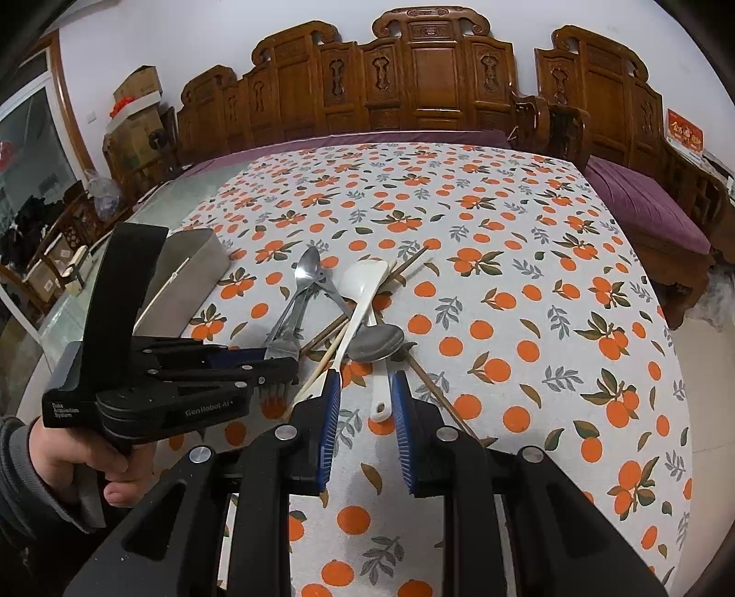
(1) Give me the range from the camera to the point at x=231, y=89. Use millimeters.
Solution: Depth: 1164 millimeters.
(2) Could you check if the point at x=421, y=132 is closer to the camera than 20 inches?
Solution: no
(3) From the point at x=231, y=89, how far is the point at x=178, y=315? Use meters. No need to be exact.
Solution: It comes to 1.70 meters.
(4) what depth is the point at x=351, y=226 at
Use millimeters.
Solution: It's roughly 362 millimeters from the lens.
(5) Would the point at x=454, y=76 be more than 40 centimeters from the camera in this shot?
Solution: yes
